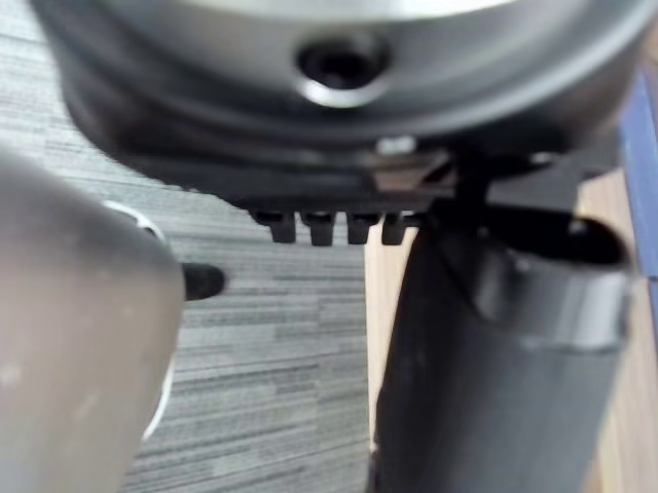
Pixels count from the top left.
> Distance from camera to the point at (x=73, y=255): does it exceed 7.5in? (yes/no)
no
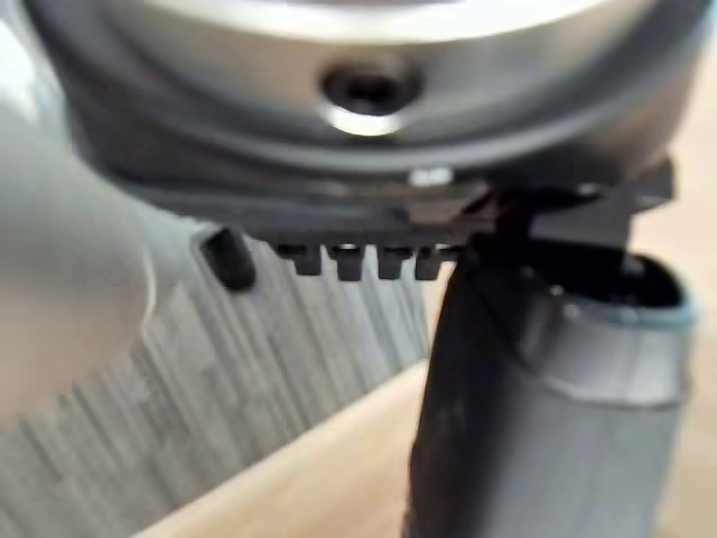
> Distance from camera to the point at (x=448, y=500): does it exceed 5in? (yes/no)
no
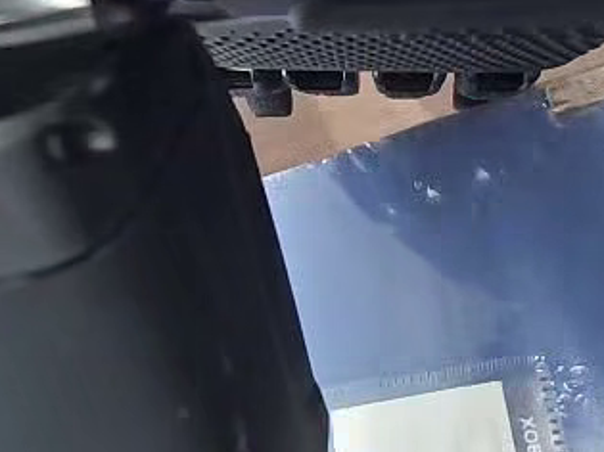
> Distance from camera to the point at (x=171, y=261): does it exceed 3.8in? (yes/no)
no
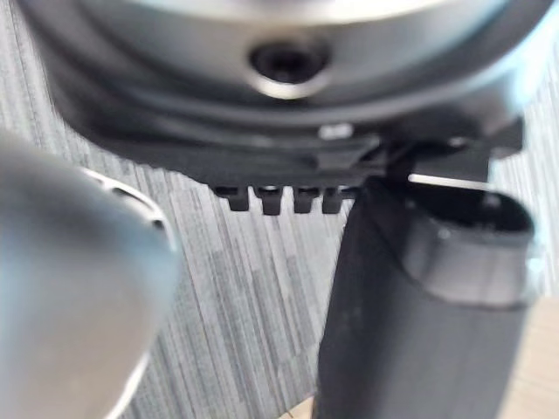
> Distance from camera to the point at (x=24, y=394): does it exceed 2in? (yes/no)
yes
